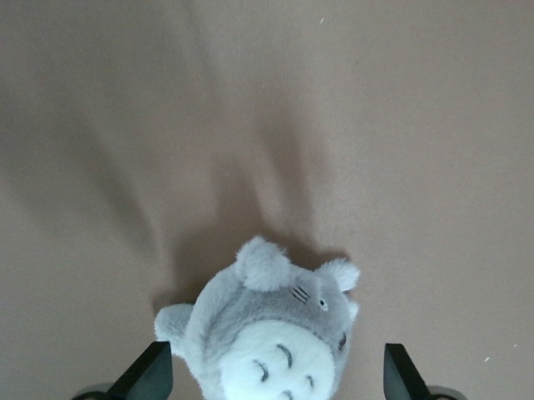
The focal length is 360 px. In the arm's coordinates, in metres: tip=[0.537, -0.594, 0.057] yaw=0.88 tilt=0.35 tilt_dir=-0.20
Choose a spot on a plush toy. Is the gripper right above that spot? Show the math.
Plush toy: at (263, 337)
Spot straight below the gripper: (278, 363)
Offset right in the picture: about -0.005 m
Offset up in the picture: about 0.018 m
Picture right, in the arm's axes = (cos(yaw), sin(yaw)) = (cos(0.88), sin(0.88)) = (0.637, 0.771)
Picture up, in the arm's axes = (-sin(yaw), cos(yaw)) = (-0.771, 0.637)
Move = offset right * picture right + offset up * picture up = -0.005 * (0.637, 0.771) + 0.018 * (-0.771, 0.637) = (-0.017, 0.008) m
Goal = tip + move = (0.537, -0.594) + (-0.017, 0.008) = (0.520, -0.586) m
Distance to move = sqrt((-0.017)^2 + 0.008^2) = 0.019 m
Lined up (within 0.02 m)? 0.019 < 0.02, so yes
